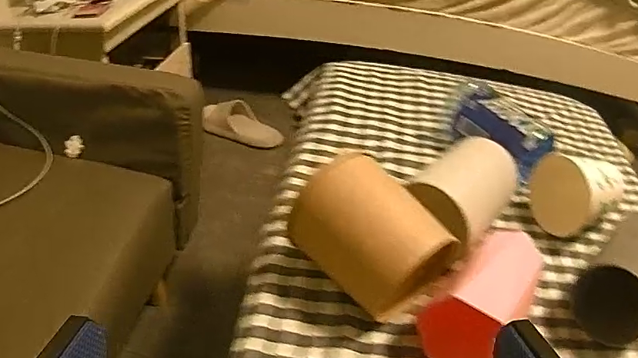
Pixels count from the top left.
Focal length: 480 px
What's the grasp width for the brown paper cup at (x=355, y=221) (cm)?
~7.3 centimeters.
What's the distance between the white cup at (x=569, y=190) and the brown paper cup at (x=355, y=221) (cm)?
~20.5 centimeters.
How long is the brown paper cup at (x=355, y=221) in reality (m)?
~0.104 meters.
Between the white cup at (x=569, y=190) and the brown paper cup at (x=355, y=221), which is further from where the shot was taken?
The white cup.
